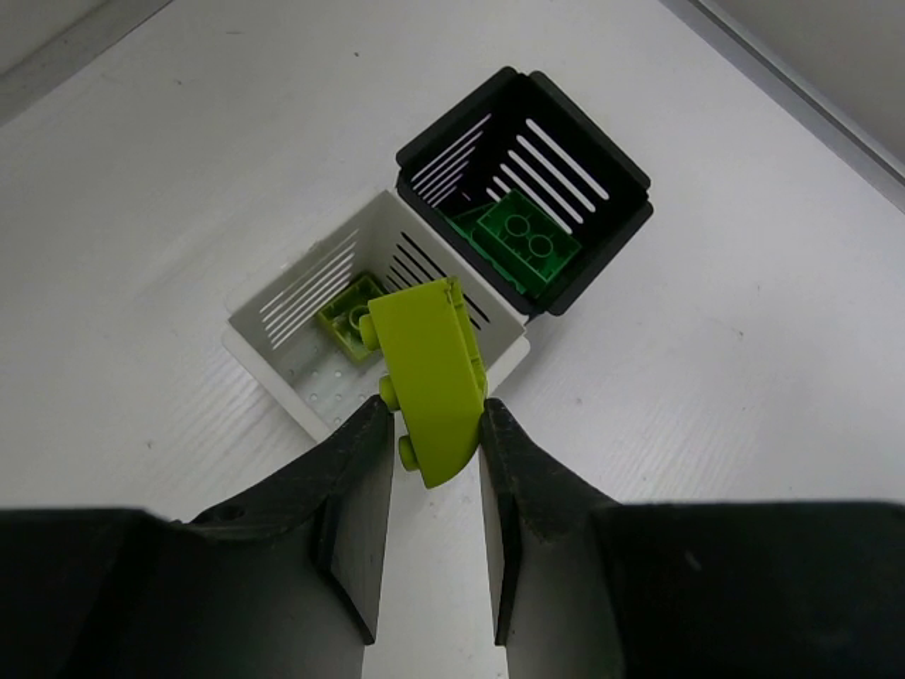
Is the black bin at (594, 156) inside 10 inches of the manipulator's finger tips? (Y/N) Y.
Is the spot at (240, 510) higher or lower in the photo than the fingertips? Lower.
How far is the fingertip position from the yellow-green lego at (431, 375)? Roughly 2.4 centimetres.
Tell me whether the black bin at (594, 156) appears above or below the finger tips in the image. Above.
